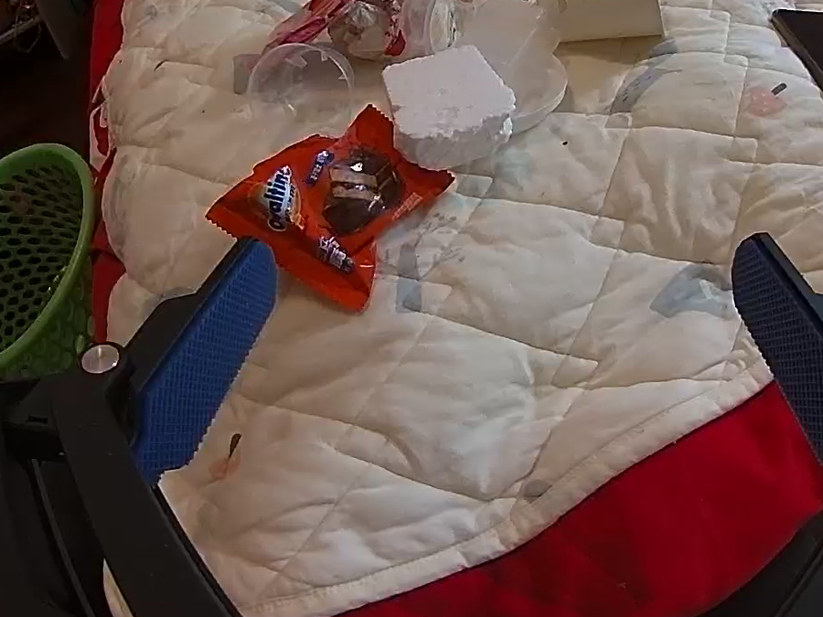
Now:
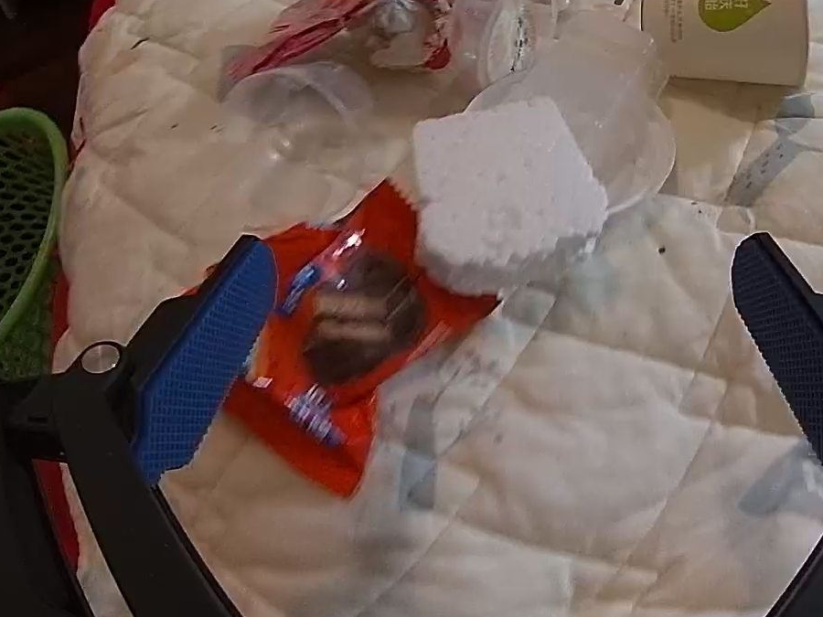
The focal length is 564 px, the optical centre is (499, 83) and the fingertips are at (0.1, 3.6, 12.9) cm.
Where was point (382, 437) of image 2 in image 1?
[381, 272]
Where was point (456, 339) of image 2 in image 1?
[426, 206]
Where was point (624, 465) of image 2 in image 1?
[551, 272]
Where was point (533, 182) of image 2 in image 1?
[464, 91]
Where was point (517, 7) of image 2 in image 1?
[448, 3]
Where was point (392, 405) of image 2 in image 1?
[386, 251]
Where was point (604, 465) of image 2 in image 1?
[537, 272]
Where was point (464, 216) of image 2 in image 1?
[421, 114]
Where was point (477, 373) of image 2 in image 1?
[443, 226]
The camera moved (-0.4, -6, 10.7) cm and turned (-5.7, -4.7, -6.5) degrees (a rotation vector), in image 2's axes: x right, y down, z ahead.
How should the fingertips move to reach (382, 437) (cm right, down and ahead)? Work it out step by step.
In image 1: (381, 272)
Lens distortion: too large to triangulate
Estimated depth ≈ 15.8 cm
Right of the camera ≈ -3.9 cm
Down from the camera ≈ 11.8 cm
Offset = (right, down, depth) − fingertips = (-3.9, 11.8, 15.8) − (0.1, 3.6, 12.9) = (-4.0, 8.2, 2.9) cm
Between the fingers? no
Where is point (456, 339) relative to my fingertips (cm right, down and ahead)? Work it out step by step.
In image 1: (426, 206)
Lens distortion: too large to triangulate
Estimated depth ≈ 18.9 cm
Right of the camera ≈ -1.6 cm
Down from the camera ≈ 9.3 cm
Offset = (right, down, depth) − fingertips = (-1.6, 9.3, 18.9) − (0.1, 3.6, 12.9) = (-1.7, 5.7, 6.0) cm
Between the fingers? no
